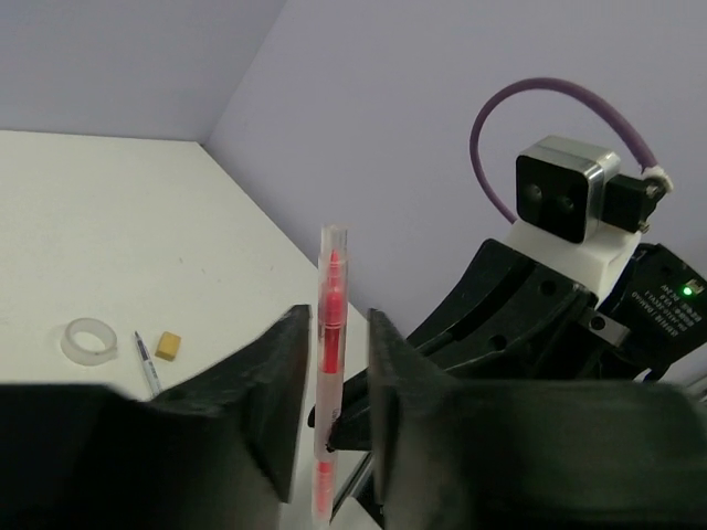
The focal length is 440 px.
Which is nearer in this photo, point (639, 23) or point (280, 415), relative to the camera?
point (280, 415)

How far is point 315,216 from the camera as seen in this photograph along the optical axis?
92.1 cm

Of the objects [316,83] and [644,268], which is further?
[316,83]

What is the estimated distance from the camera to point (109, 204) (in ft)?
2.135

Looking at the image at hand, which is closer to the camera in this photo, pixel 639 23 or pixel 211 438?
pixel 211 438

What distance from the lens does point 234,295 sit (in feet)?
2.251

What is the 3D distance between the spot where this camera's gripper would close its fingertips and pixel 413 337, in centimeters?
6.2

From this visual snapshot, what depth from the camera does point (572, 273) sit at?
207mm

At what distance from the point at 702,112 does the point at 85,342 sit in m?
0.865

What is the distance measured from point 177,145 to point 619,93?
0.812 m

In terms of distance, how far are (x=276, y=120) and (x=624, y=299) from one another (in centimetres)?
80.7

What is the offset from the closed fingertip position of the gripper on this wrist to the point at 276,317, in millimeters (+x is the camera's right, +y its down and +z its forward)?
(-120, 63, 563)

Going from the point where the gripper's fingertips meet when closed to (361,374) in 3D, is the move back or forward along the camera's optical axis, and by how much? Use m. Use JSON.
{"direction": "forward", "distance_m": 0.030}

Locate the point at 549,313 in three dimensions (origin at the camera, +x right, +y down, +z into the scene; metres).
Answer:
(0.084, 0.019, 0.185)

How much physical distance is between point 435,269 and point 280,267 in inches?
11.76

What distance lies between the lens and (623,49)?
64.3 cm

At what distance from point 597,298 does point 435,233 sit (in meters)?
0.635

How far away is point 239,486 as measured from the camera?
0.219 ft

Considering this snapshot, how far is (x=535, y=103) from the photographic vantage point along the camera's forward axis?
0.707m

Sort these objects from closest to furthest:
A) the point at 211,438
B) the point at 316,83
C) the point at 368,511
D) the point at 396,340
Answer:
1. the point at 211,438
2. the point at 396,340
3. the point at 368,511
4. the point at 316,83

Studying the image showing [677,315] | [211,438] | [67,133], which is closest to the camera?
[211,438]

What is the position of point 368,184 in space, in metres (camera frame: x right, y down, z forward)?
(0.030, -0.166, 0.859)

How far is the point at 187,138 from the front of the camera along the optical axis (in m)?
0.931

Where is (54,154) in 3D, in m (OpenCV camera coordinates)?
(-0.454, -0.175, 0.651)

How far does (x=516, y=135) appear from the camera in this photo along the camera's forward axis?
0.730 m

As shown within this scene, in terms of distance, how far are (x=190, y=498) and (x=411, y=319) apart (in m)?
0.846

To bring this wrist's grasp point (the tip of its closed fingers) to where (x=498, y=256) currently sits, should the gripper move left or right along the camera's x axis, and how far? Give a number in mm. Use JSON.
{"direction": "right", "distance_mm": 77}
